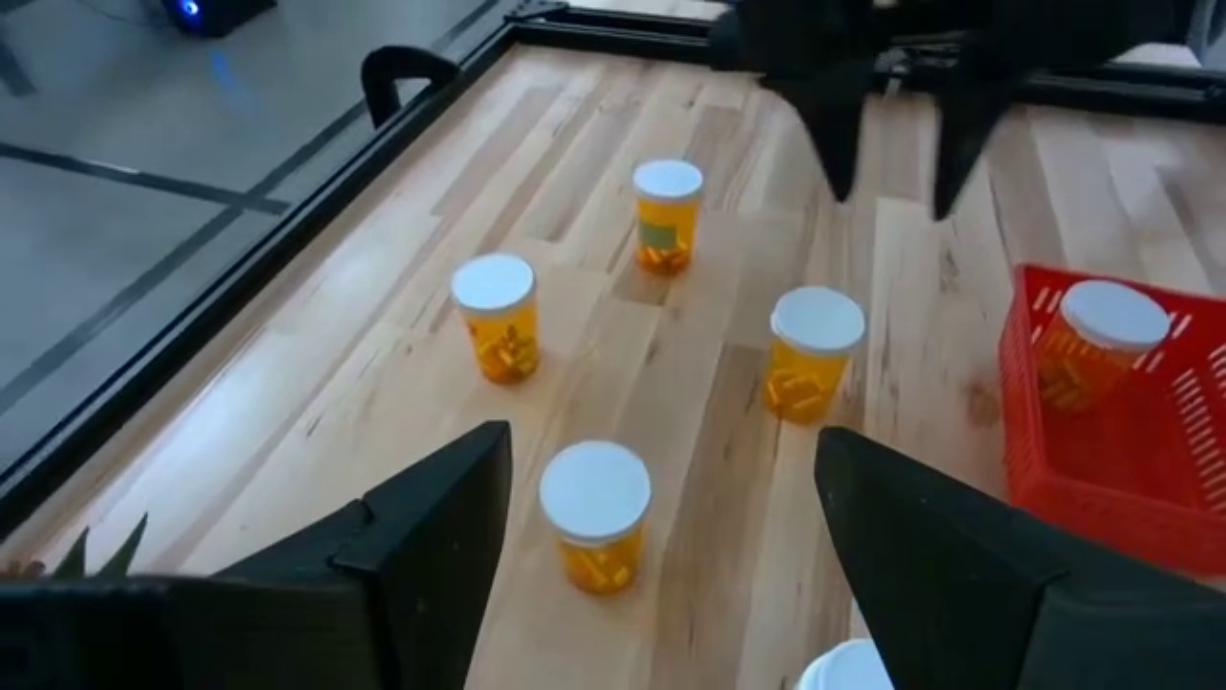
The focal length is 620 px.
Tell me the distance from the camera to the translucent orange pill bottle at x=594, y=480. 25.2 cm
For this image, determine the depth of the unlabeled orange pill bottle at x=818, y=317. 31.3 cm
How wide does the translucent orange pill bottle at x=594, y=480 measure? 3.6 cm
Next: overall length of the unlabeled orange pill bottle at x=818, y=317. 7.5 cm
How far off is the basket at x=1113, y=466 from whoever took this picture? 32.4 cm
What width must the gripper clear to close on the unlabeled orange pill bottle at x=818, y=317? 3.8 cm
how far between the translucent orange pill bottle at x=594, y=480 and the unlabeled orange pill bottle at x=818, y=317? 14.4 cm
